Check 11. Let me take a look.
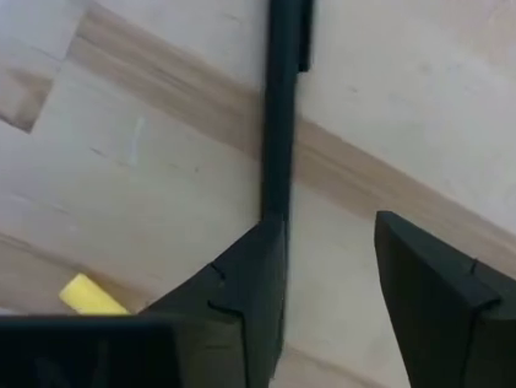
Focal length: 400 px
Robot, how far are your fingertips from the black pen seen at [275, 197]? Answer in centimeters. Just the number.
2.9
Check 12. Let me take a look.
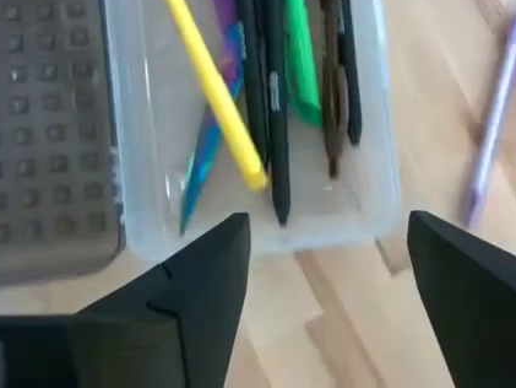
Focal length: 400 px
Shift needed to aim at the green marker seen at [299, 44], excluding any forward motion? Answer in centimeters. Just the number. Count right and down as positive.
-1.1, -4.2
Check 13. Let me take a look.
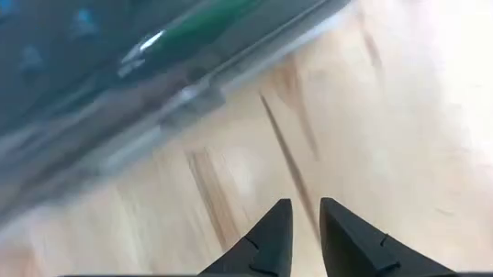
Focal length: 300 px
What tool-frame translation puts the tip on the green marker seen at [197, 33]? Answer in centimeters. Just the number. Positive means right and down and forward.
-5.2, -6.5, +6.0
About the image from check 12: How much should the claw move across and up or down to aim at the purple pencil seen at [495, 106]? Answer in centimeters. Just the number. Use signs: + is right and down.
+10.5, -0.7
